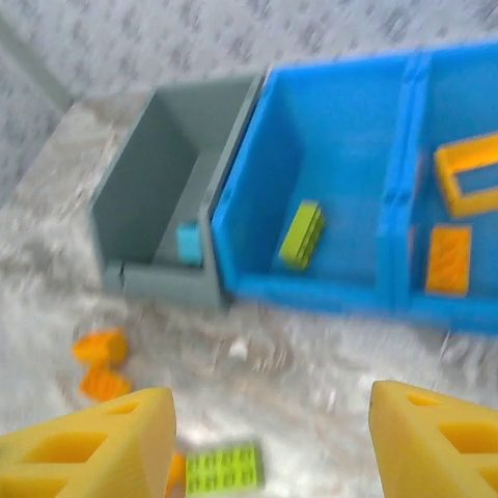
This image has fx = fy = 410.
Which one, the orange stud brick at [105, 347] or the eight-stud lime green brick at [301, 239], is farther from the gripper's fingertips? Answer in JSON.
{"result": "orange stud brick"}

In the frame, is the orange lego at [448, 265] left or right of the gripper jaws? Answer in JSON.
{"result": "right"}

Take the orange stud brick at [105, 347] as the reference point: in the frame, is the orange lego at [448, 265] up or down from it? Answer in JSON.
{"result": "up"}

